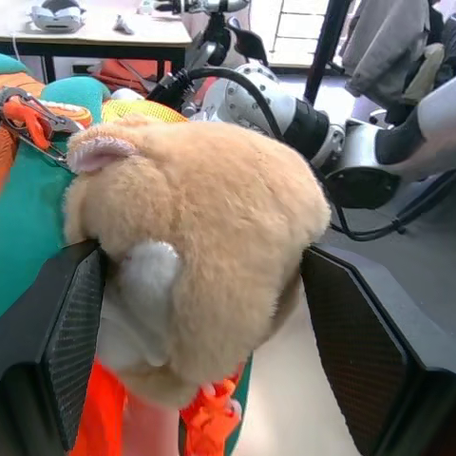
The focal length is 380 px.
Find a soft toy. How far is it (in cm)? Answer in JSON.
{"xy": [197, 247], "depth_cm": 8.7}
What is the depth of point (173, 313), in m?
0.09
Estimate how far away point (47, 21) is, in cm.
105.0
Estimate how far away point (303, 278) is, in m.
0.10
